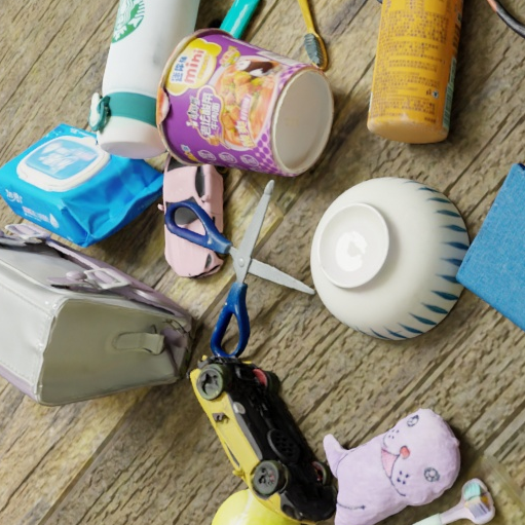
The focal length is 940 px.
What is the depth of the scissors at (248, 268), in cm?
72.0
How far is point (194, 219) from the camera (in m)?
0.77
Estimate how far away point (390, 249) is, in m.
0.62
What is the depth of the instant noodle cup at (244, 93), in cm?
72.1
